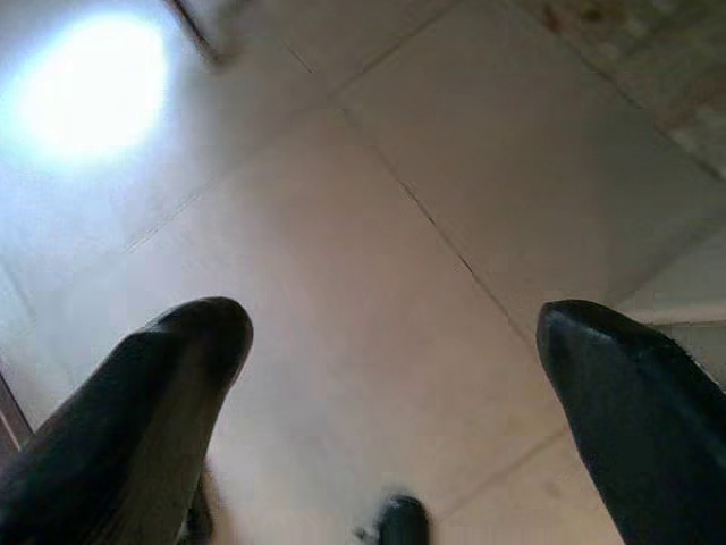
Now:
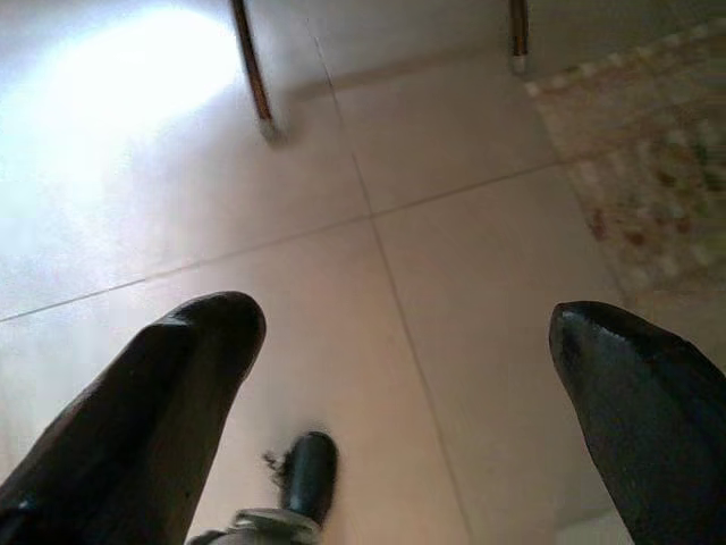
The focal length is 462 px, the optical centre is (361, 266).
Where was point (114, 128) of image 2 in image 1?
[72, 111]
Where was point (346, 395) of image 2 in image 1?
[365, 260]
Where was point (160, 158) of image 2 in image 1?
[122, 120]
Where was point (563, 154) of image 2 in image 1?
out of view
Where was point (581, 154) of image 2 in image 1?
out of view
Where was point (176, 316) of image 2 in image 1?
on the gripper
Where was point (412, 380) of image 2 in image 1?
[421, 225]
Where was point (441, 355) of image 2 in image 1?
[441, 193]
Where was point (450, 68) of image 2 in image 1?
out of view
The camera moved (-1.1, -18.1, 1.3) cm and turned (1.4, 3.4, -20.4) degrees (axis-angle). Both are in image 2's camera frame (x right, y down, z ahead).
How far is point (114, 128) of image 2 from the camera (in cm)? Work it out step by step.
Match in image 1: (72, 111)
Lens distortion: small
Corrected for the turn = (72, 111) rotated by (-1.4, -3.4, 20.4) degrees = (110, 20)
Parallax in y = 20 - 128 = -108 px
Pixels from centre = 20 - 266 = -246 px
Depth = (focal length * move down - pixels from centre * move ahead) / parallax = (462 * (-18.1) - (-246) * 1.3) / (-108) = (-8362.2 - (-319.8)) / (-108) = -8042.4 / (-108) = 74.5 cm
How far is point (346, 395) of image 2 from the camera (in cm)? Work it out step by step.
Match in image 1: (365, 260)
Lens distortion: small
Corrected for the turn = (365, 260) rotated by (-1.4, -3.4, 20.4) degrees = (338, 268)
Parallax in y = 268 - 395 = -127 px
Pixels from centre = 268 - 266 = 2 px
Depth = (focal length * move down - pixels from centre * move ahead) / parallax = (462 * (-18.1) - 2 * 1.3) / (-127) = (-8362.2 - 2.6) / (-127) = -8364.8 / (-127) = 65.9 cm
